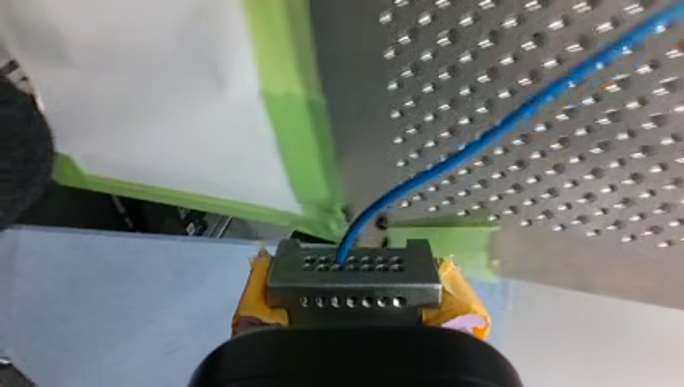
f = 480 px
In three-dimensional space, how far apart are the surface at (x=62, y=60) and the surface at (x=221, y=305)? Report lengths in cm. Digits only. 26
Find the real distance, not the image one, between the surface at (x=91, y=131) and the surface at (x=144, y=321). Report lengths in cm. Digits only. 21
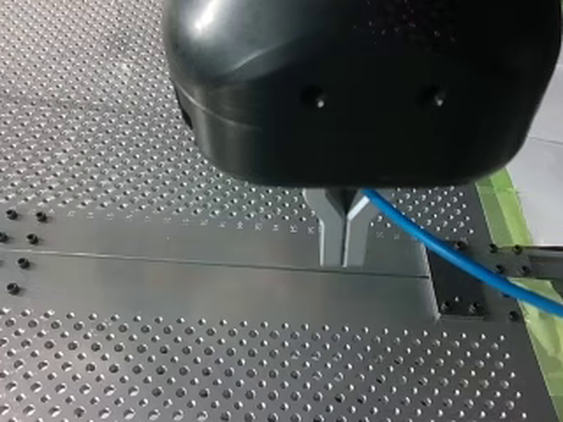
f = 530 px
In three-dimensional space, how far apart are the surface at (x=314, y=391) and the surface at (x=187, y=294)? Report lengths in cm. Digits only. 16
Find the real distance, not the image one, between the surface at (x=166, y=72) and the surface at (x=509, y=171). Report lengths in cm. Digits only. 49
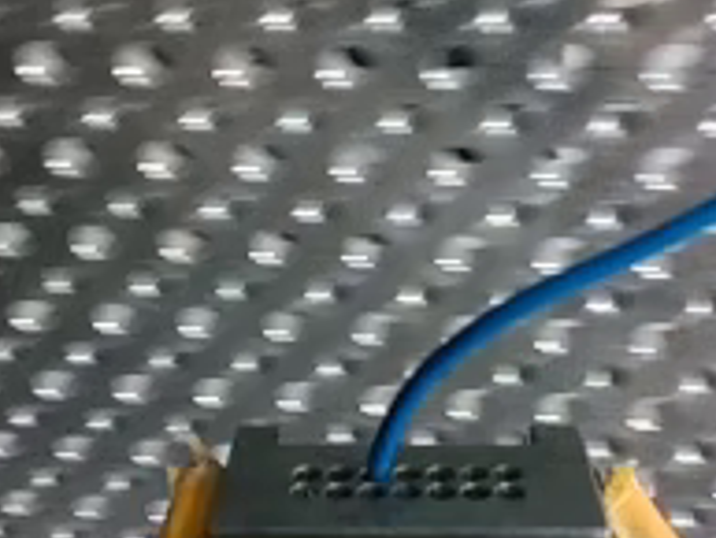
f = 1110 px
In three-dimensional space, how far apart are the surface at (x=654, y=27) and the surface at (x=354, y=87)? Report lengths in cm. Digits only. 6
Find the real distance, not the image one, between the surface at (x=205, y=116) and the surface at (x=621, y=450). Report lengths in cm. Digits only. 12
